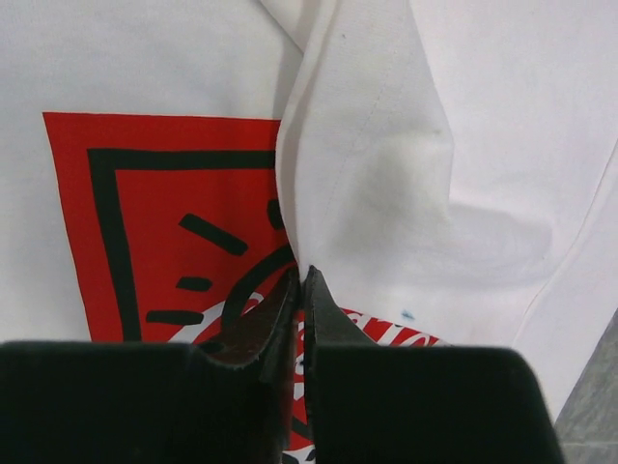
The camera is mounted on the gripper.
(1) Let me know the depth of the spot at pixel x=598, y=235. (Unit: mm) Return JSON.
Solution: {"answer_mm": 203}
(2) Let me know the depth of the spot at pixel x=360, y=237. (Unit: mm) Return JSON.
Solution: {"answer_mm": 151}
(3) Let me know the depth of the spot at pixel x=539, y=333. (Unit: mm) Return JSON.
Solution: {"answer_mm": 229}
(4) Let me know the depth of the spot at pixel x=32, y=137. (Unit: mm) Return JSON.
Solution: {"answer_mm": 107}
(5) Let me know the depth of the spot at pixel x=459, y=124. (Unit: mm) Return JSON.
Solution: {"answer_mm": 143}
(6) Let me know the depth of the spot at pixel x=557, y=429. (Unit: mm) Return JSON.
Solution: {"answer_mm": 305}
